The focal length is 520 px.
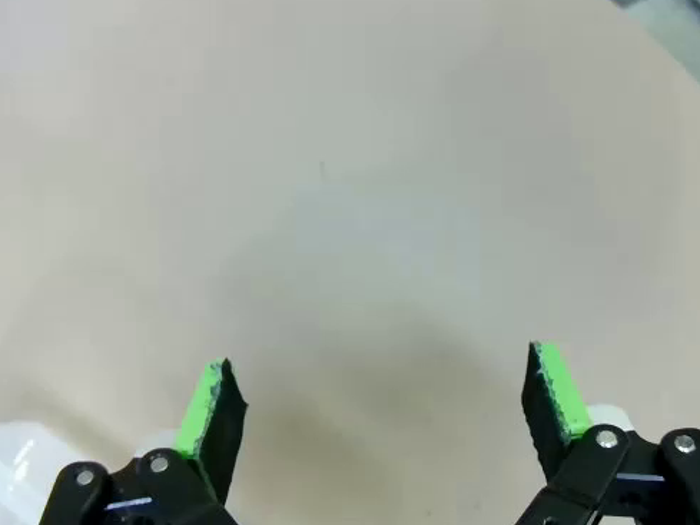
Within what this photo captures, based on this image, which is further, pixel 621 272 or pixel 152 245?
pixel 621 272

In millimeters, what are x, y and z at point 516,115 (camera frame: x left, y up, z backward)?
(-89, 79, -263)

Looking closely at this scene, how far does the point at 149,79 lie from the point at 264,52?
0.202 feet

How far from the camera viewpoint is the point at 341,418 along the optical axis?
0.798 feet

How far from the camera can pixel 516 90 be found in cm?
26.4

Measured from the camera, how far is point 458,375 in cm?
25.0

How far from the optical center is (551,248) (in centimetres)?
25.9

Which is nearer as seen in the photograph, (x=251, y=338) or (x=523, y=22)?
(x=251, y=338)

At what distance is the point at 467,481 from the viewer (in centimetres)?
24.7

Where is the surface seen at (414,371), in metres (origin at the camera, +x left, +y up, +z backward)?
(-0.031, -0.053, -0.248)

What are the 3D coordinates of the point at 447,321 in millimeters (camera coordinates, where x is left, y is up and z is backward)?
(-47, -29, -251)

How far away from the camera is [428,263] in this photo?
25.2 centimetres

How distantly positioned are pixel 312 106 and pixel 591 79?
164mm

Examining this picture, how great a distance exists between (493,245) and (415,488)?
0.425 ft

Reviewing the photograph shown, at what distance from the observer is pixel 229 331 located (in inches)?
9.47

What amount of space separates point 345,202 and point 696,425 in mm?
256

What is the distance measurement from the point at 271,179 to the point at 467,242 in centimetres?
10.1

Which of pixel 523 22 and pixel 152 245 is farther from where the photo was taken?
pixel 523 22

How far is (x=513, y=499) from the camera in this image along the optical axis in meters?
0.249

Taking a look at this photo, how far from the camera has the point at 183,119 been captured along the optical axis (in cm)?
24.4

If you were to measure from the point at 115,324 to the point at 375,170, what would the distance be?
0.149m
